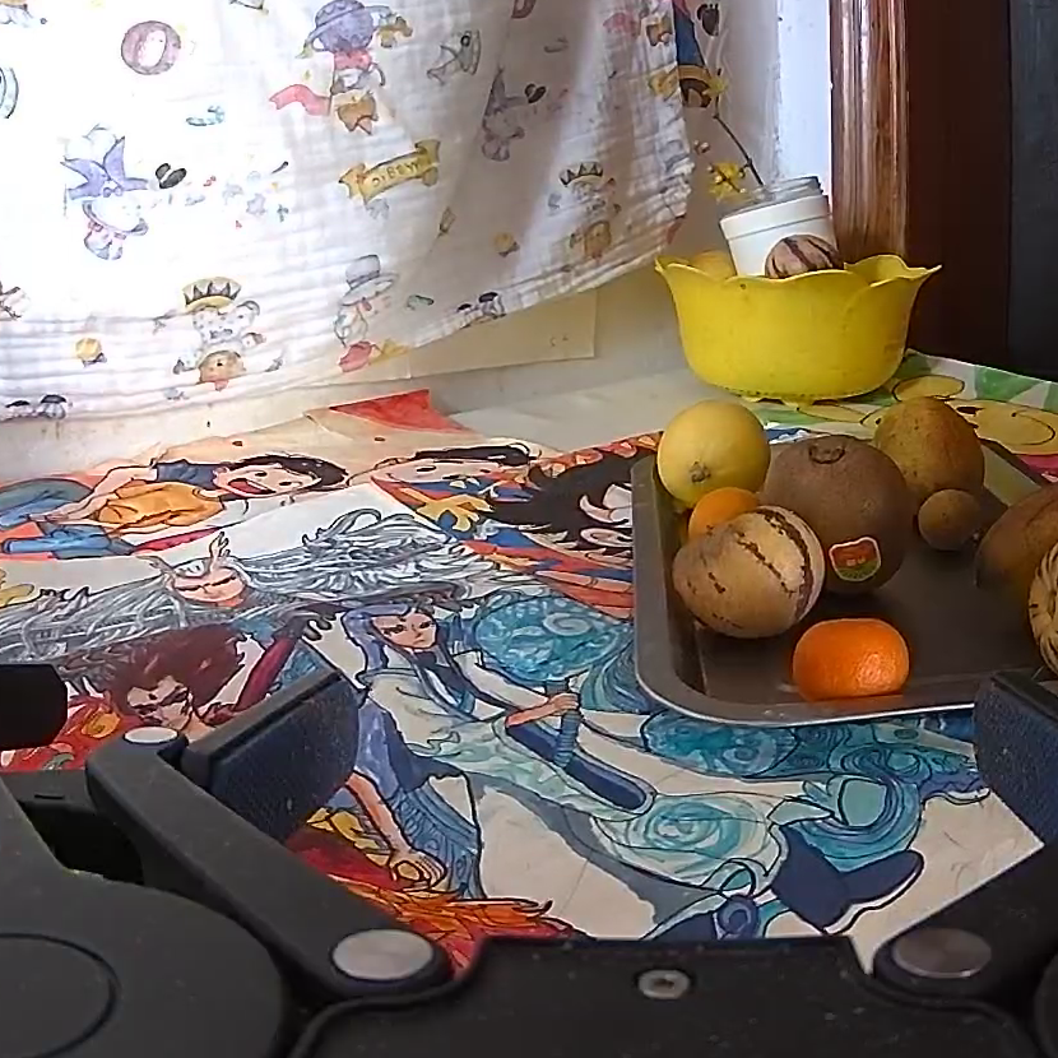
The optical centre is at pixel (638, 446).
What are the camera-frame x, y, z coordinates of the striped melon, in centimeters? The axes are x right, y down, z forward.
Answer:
(2.8, 3.9, 31.1)
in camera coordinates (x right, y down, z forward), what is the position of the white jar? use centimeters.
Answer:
(8.1, -16.3, 66.4)
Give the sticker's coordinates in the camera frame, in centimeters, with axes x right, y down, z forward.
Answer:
(6.9, 4.0, 34.4)
